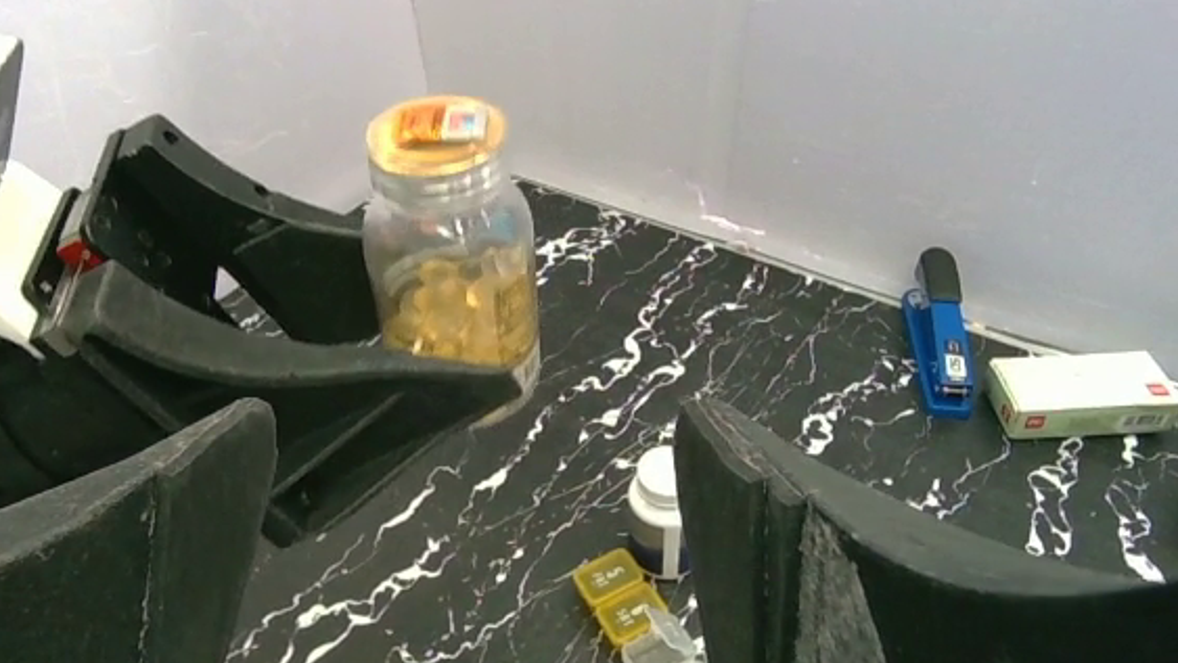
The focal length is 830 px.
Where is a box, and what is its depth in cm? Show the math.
Location: (1109, 392)
Endpoints: (1084, 356), (1087, 435)
Apparent span = sqrt((1087 - 1084)^2 + (435 - 356)^2) = 79 px
True span ≈ 6.0 cm
Depth = focal length * true span / apparent span = 830 * 6.0 / 79 = 63.0 cm
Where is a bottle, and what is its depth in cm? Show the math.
Location: (448, 231)
Endpoints: (441, 96), (454, 357)
Apparent span = sqrt((454 - 441)^2 + (357 - 96)^2) = 261 px
True span ≈ 7.4 cm
Depth = focal length * true span / apparent span = 830 * 7.4 / 261 = 23.5 cm
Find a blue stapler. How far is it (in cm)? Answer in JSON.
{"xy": [932, 308], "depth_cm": 66.3}
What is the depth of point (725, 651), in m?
0.118
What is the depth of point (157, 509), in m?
0.098
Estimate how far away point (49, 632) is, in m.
0.074
